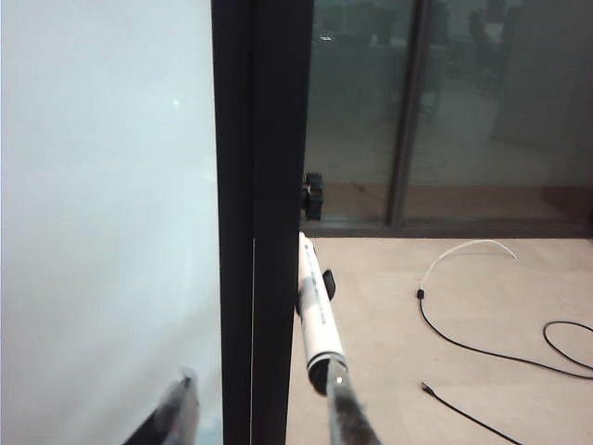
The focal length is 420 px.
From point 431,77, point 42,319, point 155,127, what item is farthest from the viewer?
point 431,77

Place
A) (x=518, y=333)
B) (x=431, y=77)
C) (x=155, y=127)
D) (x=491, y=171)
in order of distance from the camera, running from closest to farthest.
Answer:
(x=155, y=127), (x=518, y=333), (x=431, y=77), (x=491, y=171)

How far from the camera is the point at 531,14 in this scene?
1.698 metres

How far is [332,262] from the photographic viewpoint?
1.848m

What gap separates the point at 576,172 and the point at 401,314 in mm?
1239

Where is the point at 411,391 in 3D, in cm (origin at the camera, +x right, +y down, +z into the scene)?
(31.9, 49.4, 122.7)

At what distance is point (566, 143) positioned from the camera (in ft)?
6.487

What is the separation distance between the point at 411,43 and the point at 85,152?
1759mm

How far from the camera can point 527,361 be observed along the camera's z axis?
1383 mm

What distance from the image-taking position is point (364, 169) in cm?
193.5

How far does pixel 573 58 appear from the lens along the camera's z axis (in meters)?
1.795

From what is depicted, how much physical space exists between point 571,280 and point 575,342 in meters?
0.476

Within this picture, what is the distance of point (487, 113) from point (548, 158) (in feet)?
1.356

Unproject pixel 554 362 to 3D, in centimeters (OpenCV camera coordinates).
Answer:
(83.0, 46.3, 138.9)

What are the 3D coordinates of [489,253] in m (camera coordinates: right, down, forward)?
(0.902, 0.156, 2.033)

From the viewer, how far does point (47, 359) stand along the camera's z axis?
0.702 feet

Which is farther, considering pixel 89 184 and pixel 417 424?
pixel 417 424

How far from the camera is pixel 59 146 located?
17.2 centimetres

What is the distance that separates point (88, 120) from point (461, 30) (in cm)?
184.2

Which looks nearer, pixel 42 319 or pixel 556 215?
pixel 42 319

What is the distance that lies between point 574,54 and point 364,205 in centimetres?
109.0

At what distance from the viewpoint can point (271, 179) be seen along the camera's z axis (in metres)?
0.171

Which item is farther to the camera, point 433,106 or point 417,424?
point 433,106
